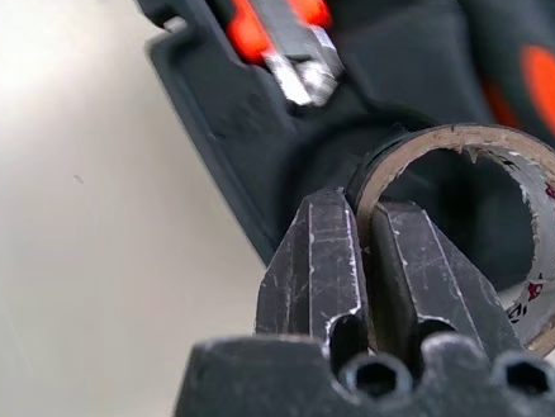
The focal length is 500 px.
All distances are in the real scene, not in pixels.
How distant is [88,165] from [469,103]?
12.2 cm

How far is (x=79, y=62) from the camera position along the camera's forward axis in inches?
6.88

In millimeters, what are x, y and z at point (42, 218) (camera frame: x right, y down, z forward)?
(-77, 3, 170)

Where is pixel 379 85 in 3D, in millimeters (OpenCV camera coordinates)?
(29, -35, 138)

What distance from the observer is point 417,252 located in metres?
0.072

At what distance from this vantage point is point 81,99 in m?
0.173

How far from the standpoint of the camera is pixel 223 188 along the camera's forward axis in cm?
14.0

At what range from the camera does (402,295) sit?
0.214 feet

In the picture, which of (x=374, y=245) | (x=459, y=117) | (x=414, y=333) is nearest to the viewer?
(x=414, y=333)

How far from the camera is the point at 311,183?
0.140 metres

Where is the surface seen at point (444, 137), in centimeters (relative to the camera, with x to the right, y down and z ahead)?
(3.3, -1.4, 9.5)

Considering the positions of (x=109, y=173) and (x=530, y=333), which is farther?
(x=109, y=173)

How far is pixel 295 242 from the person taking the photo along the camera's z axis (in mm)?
78

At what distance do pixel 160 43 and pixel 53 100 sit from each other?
5.4cm

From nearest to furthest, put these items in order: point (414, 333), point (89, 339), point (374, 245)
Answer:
point (414, 333) → point (374, 245) → point (89, 339)

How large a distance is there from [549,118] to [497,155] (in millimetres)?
31

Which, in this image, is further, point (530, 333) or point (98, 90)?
point (98, 90)

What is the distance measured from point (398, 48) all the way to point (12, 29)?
5.35 inches

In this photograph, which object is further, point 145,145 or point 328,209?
point 145,145

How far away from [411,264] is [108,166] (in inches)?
4.91

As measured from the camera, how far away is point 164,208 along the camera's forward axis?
16.2cm

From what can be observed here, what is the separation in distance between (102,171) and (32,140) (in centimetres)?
2.8

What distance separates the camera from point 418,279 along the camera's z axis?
0.219ft
